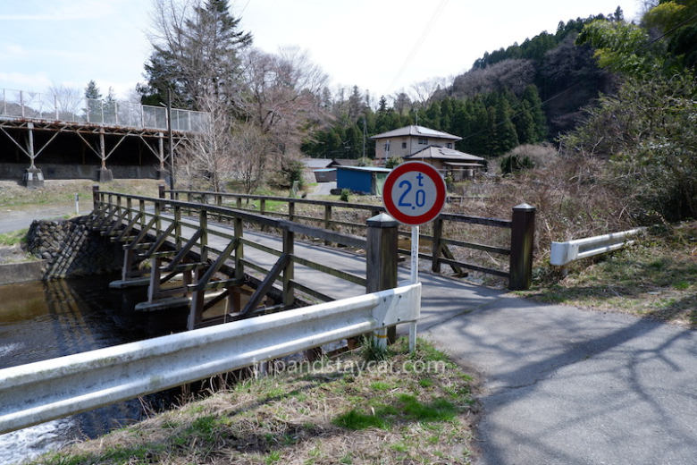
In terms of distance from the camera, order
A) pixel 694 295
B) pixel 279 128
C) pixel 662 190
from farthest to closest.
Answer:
pixel 279 128 → pixel 662 190 → pixel 694 295

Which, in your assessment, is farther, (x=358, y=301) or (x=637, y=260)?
(x=637, y=260)

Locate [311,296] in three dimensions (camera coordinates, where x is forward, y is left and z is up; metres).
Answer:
(5.73, 0.48, -0.84)

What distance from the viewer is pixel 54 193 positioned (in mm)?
25547

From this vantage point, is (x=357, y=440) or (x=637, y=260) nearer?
(x=357, y=440)

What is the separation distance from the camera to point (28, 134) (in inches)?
1073

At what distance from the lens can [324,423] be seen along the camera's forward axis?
266 cm

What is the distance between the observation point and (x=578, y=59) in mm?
60188

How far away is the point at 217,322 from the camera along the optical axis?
8289 mm

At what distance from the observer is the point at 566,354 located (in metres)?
3.82

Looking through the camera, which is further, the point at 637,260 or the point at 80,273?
the point at 80,273

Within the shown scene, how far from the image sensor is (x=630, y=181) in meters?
9.51

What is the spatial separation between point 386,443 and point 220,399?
3.91 feet

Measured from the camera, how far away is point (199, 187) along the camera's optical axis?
2998 centimetres

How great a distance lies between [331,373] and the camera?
11.2 ft

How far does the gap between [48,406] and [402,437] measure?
5.94ft

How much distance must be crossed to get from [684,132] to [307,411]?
33.0 ft

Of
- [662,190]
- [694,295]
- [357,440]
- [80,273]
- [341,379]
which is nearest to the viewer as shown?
[357,440]

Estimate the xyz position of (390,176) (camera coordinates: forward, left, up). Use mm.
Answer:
(3701, -351, 472)

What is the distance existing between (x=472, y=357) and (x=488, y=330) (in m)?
0.76

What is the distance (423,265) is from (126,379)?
793 cm

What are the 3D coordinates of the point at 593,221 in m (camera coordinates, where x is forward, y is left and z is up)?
(8.46, -4.74, 0.22)

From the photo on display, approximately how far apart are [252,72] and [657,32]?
28.1 metres
